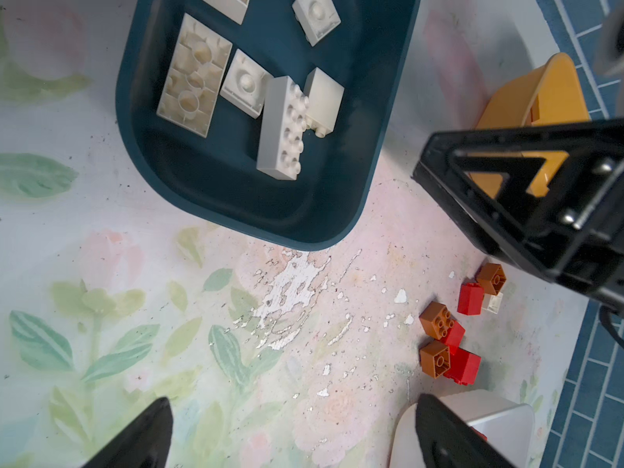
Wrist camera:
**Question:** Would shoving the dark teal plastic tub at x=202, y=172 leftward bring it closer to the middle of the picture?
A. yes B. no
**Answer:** B. no

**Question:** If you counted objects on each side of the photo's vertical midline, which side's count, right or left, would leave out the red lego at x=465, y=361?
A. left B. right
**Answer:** A. left

